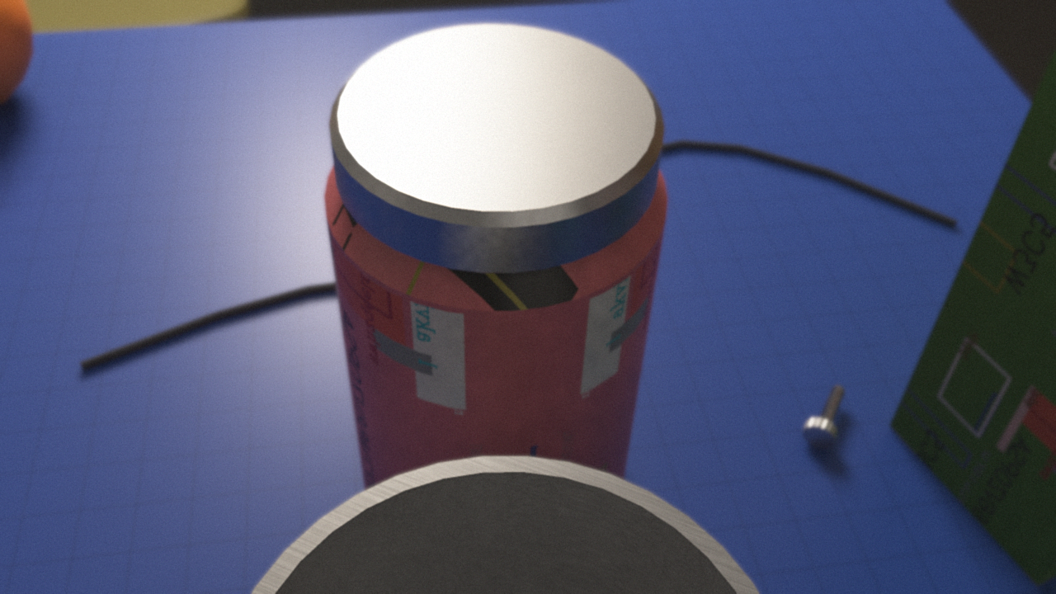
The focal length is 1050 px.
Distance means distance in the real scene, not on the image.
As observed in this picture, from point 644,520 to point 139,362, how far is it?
0.210 meters

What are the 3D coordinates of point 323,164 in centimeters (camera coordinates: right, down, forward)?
(-7.5, -4.9, 38.9)

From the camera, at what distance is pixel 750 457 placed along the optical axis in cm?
30.1

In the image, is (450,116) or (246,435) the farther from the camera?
(246,435)

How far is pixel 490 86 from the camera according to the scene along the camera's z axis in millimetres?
209

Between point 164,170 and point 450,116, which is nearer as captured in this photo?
point 450,116

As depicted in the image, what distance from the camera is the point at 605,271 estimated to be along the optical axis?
0.652 ft

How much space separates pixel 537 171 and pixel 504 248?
1.6 cm

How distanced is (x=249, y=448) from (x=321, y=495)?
2.7 centimetres

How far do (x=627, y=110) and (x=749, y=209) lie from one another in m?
0.183

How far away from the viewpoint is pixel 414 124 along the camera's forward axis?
19.9 cm

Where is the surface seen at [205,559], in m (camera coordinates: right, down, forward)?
(-0.084, 0.068, 0.273)

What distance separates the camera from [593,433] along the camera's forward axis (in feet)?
0.762

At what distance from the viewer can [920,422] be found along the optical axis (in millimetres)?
296

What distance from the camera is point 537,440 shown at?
223 mm

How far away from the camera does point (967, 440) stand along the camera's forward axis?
0.280m

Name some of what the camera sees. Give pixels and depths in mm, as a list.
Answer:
- jar (494,247): 186 mm

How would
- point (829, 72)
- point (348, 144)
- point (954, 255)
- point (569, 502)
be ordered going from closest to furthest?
point (569, 502) → point (348, 144) → point (954, 255) → point (829, 72)
